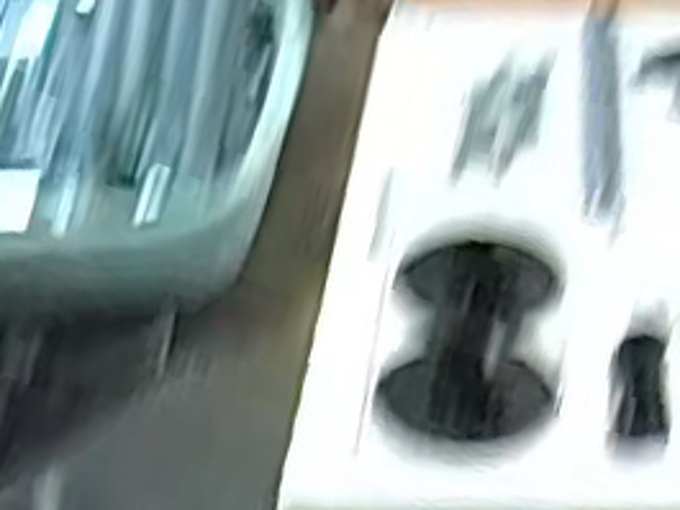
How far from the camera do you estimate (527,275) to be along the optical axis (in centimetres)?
61.9

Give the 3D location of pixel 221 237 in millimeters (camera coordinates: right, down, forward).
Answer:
(-50, -7, 627)

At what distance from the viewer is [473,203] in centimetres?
65.6

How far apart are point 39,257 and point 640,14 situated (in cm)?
34.7

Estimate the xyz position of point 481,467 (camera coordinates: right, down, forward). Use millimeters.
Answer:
(52, 79, 532)

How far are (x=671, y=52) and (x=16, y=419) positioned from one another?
1.216ft

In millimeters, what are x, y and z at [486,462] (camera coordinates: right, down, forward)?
(54, 77, 534)

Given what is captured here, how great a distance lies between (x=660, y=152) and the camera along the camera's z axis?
0.691 meters

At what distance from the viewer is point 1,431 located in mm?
575

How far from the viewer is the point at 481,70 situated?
80.8 centimetres

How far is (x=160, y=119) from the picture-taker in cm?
62.8

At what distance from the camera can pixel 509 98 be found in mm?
726

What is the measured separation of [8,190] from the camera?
2.013 ft

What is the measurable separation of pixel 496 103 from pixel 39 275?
0.245 m

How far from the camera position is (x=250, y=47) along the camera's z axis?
2.255 feet

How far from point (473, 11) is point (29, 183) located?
1.000 ft

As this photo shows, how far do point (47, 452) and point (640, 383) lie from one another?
22.9cm
